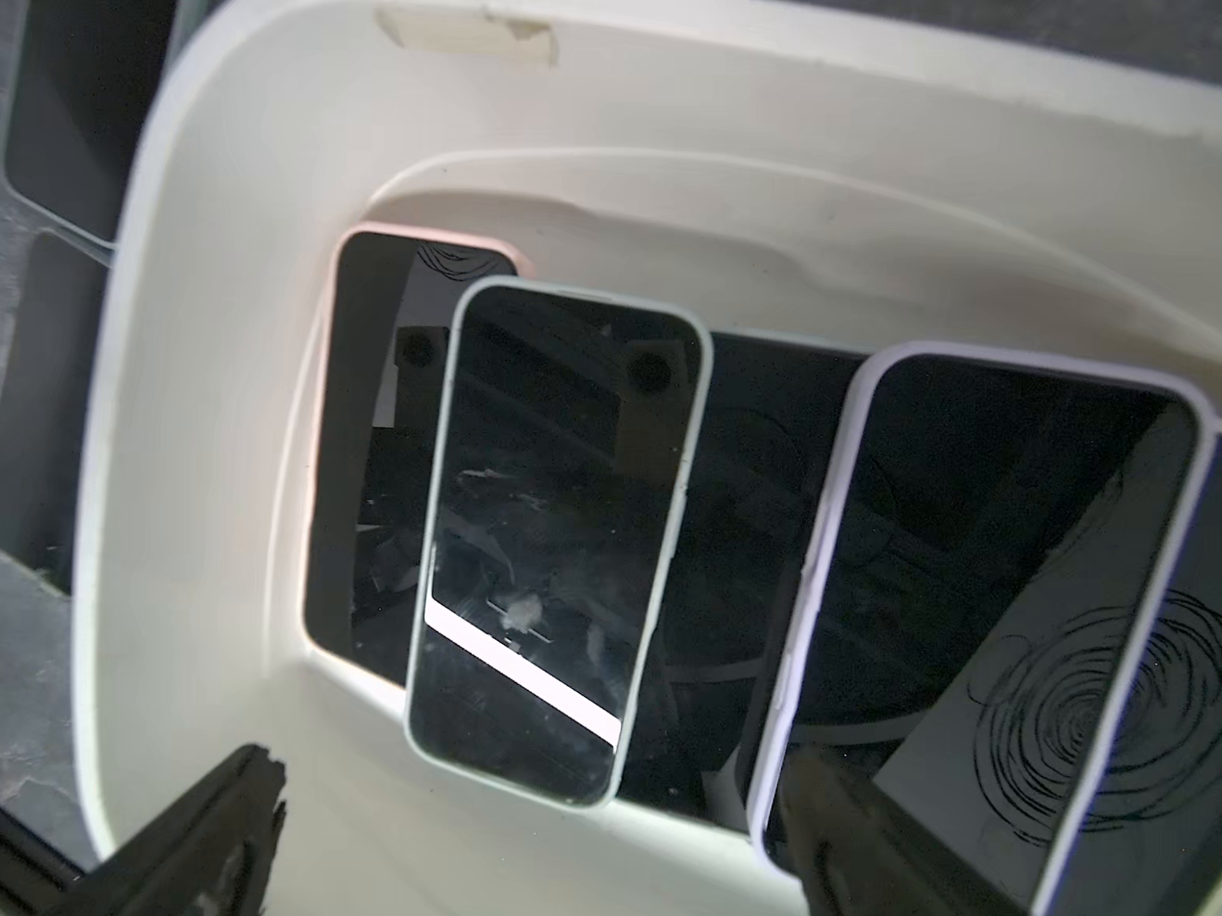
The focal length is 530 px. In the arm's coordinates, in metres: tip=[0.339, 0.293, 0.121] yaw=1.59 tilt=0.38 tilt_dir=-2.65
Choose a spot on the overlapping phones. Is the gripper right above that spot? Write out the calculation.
Overlapping phones: at (553, 531)
Spot straight below the gripper: (575, 620)
Gap right in the picture ≈ -0.007 m
Gap up in the picture ≈ 0.025 m
Picture right, in the arm's axes = (cos(yaw), sin(yaw)) = (cos(1.59), sin(1.59)) = (-0.019, 1.000)
Picture up, in the arm's axes = (-sin(yaw), cos(yaw)) = (-1.000, -0.019)
Move = gap right · picture right + gap up · picture up = -0.007 · (-0.019, 1.000) + 0.025 · (-1.000, -0.019) = (-0.025, -0.007) m
Goal = tip + move = (0.339, 0.293) + (-0.025, -0.007) = (0.314, 0.286) m
Distance to move = √((-0.025)² + (-0.007)²) = 0.026 m
Lined up (within 0.02 m)? 0.026 ≥ 0.02, so no
